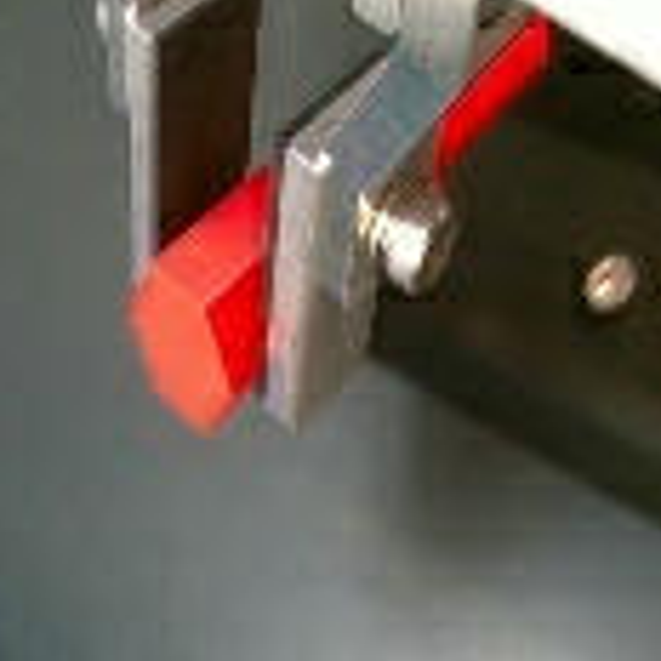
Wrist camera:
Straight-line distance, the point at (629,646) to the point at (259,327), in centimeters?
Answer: 11.6 cm
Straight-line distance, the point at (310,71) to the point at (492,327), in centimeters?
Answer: 8.9 cm
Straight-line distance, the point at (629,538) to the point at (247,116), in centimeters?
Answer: 12.1 cm
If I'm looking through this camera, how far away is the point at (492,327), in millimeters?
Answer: 236 mm
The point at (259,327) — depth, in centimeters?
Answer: 14.6 cm
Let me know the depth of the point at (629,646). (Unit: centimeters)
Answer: 21.1 cm
